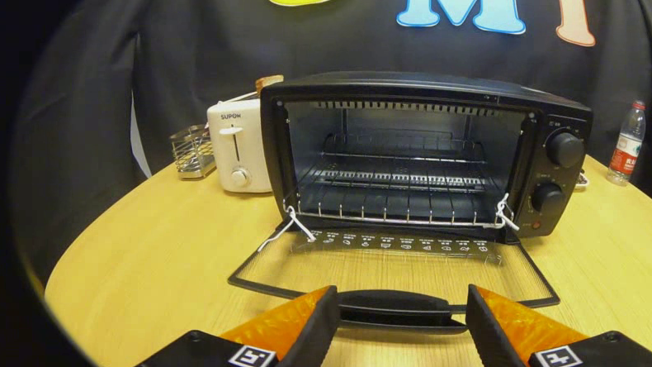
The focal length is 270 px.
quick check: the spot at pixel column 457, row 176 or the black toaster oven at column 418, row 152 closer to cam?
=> The spot at pixel column 457, row 176, by the look of it.
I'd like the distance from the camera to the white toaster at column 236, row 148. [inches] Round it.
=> 15 inches.
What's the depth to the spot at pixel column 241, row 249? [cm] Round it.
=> I'd estimate 31 centimeters.
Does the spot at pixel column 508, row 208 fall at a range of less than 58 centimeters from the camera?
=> Yes.
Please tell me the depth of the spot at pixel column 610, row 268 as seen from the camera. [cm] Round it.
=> I'd estimate 17 centimeters.
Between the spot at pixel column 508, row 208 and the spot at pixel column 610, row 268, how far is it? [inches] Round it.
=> Estimated: 7 inches.
